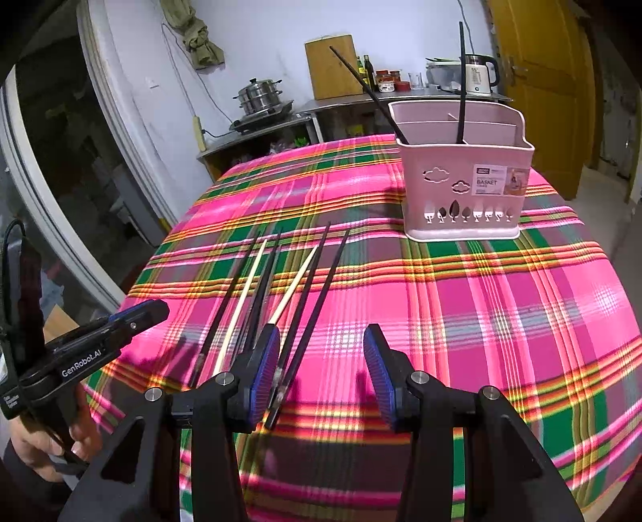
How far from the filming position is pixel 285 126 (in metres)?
1.12

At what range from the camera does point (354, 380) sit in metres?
0.17

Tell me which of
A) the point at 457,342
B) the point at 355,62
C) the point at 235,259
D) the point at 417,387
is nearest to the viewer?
the point at 417,387

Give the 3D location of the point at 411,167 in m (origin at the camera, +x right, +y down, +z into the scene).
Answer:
(0.086, -0.096, 0.206)

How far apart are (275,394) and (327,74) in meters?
1.70

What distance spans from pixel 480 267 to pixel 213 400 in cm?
24.7

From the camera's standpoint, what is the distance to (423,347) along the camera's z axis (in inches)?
6.96

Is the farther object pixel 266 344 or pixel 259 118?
pixel 259 118

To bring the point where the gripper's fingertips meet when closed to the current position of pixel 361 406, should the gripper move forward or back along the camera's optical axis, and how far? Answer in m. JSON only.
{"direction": "forward", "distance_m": 0.029}

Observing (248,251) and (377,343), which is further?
(248,251)

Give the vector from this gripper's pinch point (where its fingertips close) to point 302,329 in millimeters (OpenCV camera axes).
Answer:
(-17, 17, 92)

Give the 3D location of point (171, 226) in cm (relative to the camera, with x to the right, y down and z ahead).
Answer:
(-92.0, -26.9, 132.2)

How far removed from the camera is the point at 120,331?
136 millimetres

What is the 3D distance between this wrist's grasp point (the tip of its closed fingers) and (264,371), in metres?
0.05

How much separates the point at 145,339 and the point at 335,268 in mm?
273

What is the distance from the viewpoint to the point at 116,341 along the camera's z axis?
127 mm

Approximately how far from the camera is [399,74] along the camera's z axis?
1144 millimetres

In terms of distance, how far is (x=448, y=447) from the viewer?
46mm

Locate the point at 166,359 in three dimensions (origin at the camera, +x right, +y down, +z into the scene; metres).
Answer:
(-0.179, 0.105, 0.234)

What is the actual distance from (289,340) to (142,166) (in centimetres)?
137.3

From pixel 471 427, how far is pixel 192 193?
157.6cm

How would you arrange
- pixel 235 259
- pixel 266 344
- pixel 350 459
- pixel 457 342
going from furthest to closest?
pixel 235 259 → pixel 457 342 → pixel 350 459 → pixel 266 344

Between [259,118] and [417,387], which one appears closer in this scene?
[417,387]

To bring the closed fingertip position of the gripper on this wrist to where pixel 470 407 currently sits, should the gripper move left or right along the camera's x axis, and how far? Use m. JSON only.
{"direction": "right", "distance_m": 0.050}

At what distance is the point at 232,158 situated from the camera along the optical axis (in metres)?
1.45

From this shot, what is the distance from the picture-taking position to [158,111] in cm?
92.7

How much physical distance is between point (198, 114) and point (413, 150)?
1602mm
